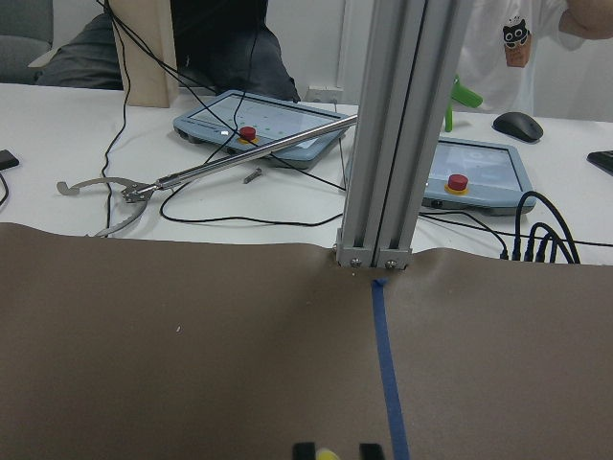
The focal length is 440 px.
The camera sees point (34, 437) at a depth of 0.27 metres.
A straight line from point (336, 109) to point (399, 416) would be 0.85 metres long.
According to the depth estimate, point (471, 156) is 0.80 metres from the camera.
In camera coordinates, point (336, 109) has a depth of 1.04 metres.
